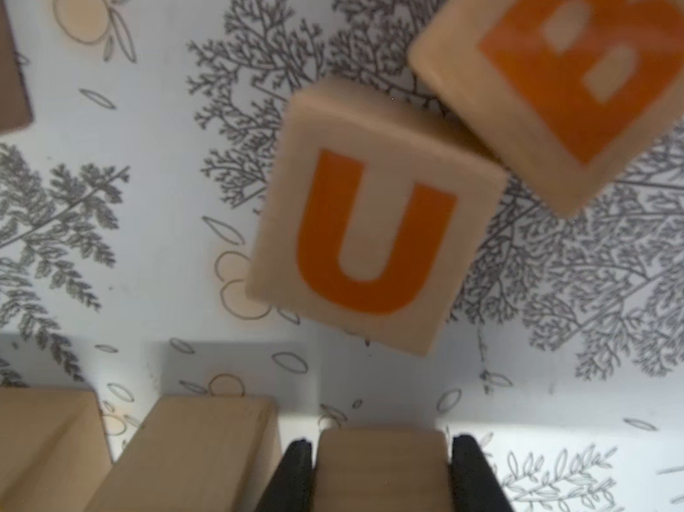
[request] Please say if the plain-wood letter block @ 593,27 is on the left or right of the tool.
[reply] Right.
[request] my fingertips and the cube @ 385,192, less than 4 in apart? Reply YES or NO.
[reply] YES.
